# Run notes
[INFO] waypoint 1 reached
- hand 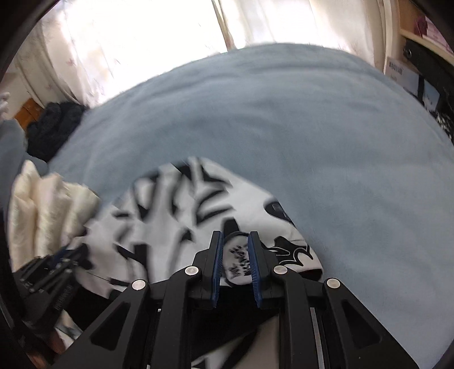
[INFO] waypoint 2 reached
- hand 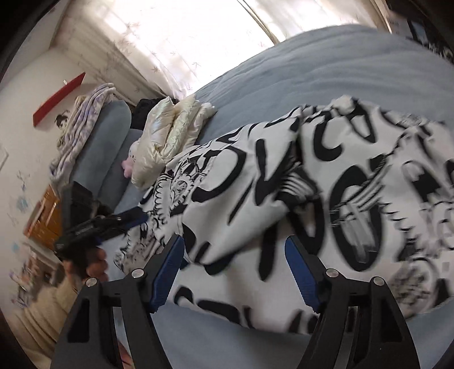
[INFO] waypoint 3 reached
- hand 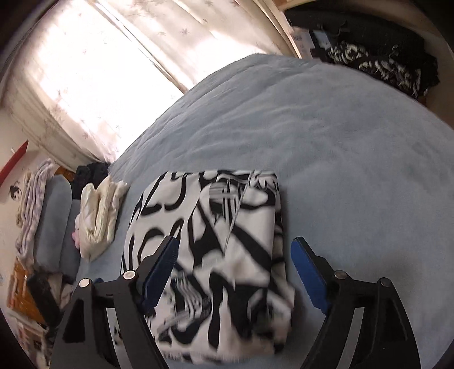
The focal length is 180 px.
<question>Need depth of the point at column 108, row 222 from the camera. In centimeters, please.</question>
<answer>55.8 centimeters</answer>
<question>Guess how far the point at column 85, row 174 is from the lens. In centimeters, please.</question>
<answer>128.0 centimeters</answer>
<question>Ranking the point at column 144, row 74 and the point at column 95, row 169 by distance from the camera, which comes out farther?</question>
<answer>the point at column 95, row 169</answer>
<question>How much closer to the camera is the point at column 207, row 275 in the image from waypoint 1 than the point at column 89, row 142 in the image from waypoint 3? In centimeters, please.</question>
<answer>127.2 centimeters</answer>
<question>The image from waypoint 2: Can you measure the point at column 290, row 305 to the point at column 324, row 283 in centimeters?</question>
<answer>6.0 centimeters</answer>
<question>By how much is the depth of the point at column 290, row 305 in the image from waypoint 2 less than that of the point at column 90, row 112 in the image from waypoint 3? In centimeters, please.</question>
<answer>104.4 centimeters</answer>
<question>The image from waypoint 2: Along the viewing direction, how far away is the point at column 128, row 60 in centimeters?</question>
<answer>115.7 centimeters</answer>
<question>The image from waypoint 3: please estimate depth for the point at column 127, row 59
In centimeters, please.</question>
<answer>92.7 centimeters</answer>
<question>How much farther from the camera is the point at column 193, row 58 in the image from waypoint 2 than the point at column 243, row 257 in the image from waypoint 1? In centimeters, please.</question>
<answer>104.2 centimeters</answer>
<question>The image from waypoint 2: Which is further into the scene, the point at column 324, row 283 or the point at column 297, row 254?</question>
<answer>the point at column 297, row 254</answer>
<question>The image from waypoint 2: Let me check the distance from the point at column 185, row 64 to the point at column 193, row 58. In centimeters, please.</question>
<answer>9.5 centimeters</answer>
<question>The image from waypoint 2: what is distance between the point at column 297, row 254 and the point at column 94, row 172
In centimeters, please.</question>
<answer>117.6 centimeters</answer>
